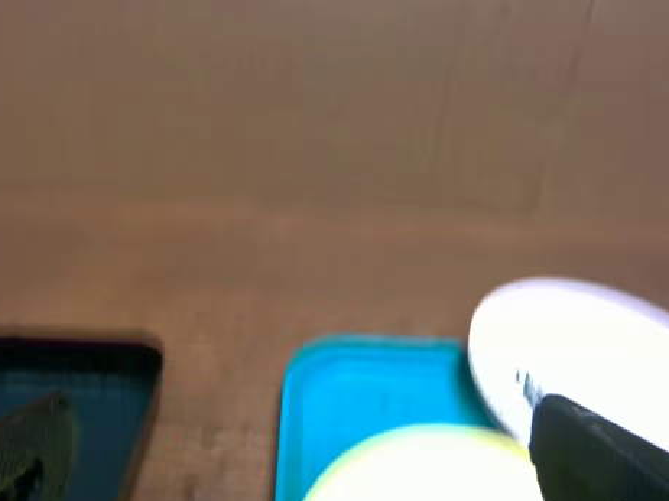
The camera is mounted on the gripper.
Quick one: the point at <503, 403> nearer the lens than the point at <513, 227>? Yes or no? Yes.
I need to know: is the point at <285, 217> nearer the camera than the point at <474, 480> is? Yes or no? No.
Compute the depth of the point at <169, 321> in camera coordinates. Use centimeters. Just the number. 39.8
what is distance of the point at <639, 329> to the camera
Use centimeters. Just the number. 37.9
